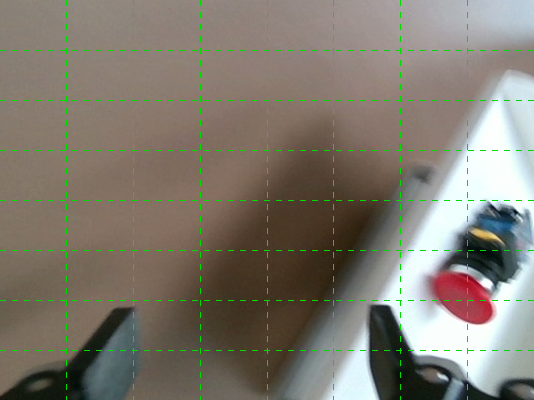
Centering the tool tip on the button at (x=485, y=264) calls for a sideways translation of 0.135 m to the right.
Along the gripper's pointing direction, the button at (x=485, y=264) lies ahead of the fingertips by 0.122 m.
